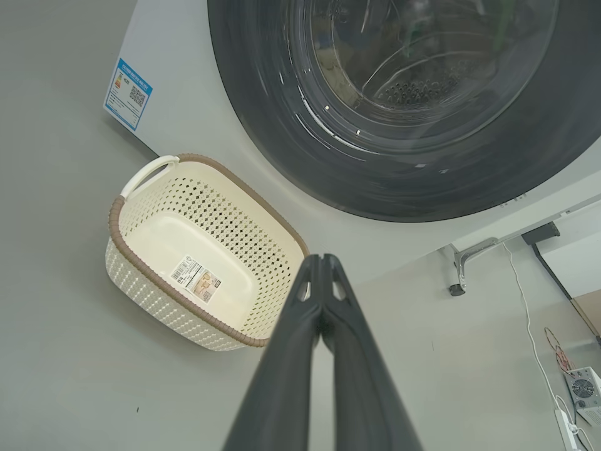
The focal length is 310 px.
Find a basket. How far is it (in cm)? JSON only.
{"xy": [207, 252], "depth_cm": 56.2}
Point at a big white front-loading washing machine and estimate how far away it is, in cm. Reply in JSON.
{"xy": [424, 121], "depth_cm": 42.3}
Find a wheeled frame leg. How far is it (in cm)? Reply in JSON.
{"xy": [457, 289], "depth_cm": 121.9}
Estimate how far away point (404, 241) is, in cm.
52.6
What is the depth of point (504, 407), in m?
1.093
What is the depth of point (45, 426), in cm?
32.4
